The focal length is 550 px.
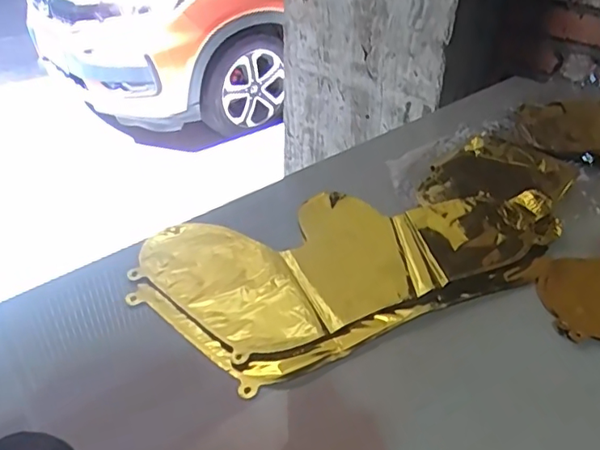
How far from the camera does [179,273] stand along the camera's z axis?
561 mm

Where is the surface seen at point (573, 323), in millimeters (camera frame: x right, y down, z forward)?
(251, 90, 509)

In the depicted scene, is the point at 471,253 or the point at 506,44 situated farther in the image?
the point at 506,44

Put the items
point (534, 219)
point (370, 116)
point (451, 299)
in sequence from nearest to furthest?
point (451, 299), point (534, 219), point (370, 116)

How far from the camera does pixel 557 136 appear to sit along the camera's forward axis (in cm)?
78.4

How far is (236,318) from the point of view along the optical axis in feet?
1.70

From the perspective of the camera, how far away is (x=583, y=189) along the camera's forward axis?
69.3 cm

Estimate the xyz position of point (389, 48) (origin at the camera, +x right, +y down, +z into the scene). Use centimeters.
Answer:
(19.7, -39.0, 122.3)

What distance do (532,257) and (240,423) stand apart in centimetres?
34.3

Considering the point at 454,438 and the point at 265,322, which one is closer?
the point at 454,438

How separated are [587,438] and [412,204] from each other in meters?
0.32

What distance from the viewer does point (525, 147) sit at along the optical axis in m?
0.78

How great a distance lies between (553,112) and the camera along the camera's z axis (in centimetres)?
84.5

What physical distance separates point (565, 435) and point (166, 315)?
35.2 cm

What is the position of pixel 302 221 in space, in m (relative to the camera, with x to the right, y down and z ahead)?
(0.003, -0.004, 0.646)

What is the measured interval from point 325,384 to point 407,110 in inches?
34.29

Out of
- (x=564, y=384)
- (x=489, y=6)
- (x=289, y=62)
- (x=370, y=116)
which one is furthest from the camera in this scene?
(x=289, y=62)

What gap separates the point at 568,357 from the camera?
19.10 inches

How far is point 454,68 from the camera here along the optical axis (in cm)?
113.0

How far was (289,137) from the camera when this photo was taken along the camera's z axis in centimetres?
156.0

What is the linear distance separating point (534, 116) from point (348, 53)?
2.091ft

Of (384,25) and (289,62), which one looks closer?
(384,25)

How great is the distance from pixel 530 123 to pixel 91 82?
2316 mm
